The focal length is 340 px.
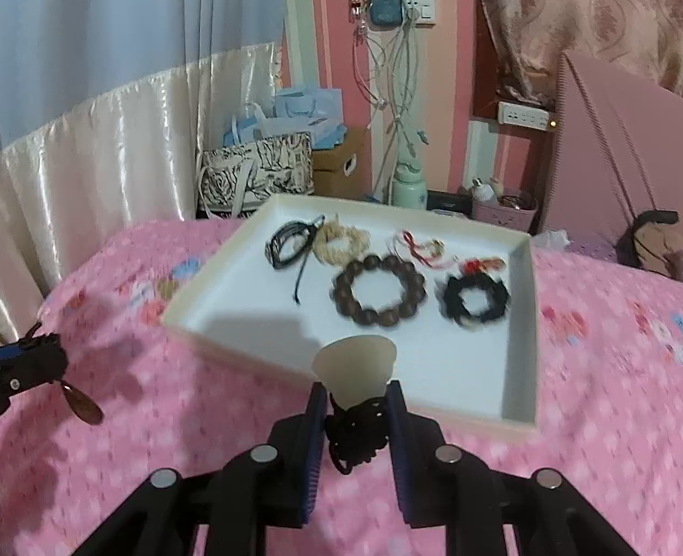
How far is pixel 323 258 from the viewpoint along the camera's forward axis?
368 millimetres

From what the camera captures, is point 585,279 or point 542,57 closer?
point 585,279

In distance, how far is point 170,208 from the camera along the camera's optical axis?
1.798ft

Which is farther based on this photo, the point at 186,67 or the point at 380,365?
the point at 186,67

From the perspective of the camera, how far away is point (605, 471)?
164mm

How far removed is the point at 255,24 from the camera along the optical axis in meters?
0.738

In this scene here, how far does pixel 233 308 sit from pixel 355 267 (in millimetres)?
132

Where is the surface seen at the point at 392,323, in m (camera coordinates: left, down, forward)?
(-0.046, 0.041, 0.297)

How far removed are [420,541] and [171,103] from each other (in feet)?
2.077

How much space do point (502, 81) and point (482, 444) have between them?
0.923 m

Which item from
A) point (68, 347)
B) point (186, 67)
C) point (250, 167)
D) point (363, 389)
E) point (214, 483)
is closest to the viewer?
point (214, 483)

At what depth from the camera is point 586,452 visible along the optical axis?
181mm

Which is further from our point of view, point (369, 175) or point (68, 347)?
point (369, 175)

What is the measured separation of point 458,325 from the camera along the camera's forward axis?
0.294m

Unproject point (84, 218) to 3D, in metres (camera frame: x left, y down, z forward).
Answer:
(0.424, -0.106, 0.427)

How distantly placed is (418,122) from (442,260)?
2.259 feet

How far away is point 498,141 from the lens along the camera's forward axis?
853mm

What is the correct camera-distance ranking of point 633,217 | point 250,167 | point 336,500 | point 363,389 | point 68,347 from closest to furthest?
point 363,389 → point 336,500 → point 68,347 → point 250,167 → point 633,217

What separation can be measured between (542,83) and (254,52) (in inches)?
32.99

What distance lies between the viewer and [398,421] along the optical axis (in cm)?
8.8

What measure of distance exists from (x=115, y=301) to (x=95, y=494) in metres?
0.230

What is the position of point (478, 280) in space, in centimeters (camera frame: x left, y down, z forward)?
(-13.4, 0.1, 31.0)

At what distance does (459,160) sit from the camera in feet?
3.049
